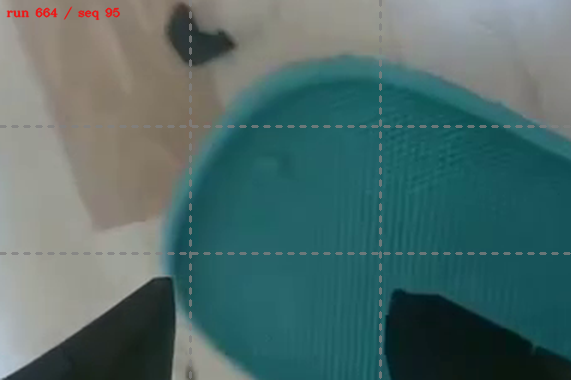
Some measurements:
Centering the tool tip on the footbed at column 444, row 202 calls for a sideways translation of 42 mm right.
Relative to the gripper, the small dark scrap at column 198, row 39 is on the left.
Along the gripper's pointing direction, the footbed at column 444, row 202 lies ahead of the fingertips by 25 mm.
